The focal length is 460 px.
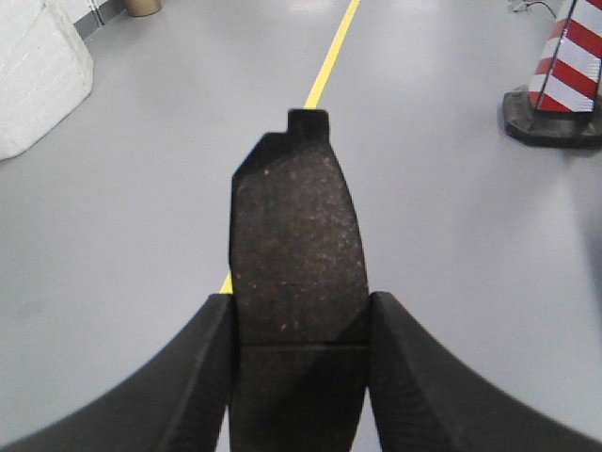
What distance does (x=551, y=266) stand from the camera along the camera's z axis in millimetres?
1336

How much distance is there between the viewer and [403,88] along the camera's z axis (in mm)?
2149

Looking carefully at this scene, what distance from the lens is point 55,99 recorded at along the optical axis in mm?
2227

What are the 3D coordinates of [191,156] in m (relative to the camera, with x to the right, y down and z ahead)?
(-0.442, -0.218, 1.906)

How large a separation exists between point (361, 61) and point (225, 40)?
0.88 m

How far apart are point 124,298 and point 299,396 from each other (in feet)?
4.58

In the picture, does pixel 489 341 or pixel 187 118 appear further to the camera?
pixel 187 118

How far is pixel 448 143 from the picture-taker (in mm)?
1811

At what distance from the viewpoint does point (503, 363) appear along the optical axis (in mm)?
1140

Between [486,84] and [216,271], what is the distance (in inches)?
58.51

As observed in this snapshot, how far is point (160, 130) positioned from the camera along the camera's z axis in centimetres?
209.2

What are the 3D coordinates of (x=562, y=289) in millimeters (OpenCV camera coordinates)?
(713, 215, 1274)

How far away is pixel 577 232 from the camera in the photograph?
55.75 inches

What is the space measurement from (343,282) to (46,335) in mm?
1455

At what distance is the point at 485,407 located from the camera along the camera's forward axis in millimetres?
78

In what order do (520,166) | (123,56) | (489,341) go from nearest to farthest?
(489,341) < (520,166) < (123,56)

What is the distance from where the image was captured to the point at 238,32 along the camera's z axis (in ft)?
9.25

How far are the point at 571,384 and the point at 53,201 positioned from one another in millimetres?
1778

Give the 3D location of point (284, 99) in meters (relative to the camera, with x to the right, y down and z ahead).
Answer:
(-0.071, -0.514, 2.163)

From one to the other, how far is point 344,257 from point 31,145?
2.35 meters

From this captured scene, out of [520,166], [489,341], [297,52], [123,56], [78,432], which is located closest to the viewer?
[78,432]

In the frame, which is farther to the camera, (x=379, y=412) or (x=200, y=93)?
(x=200, y=93)

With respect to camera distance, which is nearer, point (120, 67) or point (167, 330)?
point (167, 330)
